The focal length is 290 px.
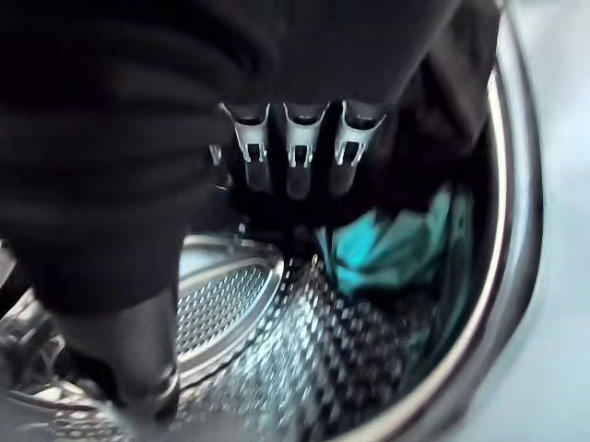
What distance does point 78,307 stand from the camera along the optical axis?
0.073m

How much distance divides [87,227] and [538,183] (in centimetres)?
20.3

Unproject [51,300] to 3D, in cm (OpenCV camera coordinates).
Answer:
(-5.6, 1.6, 7.1)

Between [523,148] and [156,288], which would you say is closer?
[156,288]

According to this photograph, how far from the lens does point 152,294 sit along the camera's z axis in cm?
6.9

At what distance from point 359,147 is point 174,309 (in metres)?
0.099

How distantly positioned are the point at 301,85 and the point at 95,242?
0.064 meters

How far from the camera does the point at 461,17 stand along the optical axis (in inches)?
4.56

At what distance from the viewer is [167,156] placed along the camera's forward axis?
0.197 ft

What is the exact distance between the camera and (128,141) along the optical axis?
5.5 centimetres

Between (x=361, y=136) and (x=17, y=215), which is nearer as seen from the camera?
(x=17, y=215)

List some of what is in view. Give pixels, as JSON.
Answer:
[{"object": "drum", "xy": [277, 351]}]

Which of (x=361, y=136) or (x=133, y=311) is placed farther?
(x=361, y=136)

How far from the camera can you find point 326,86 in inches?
3.21

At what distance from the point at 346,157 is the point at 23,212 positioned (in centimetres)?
11.5

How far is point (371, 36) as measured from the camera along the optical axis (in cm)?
7.3

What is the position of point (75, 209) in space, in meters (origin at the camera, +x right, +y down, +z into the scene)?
(-0.042, -0.005, 0.060)

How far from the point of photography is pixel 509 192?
0.499 feet
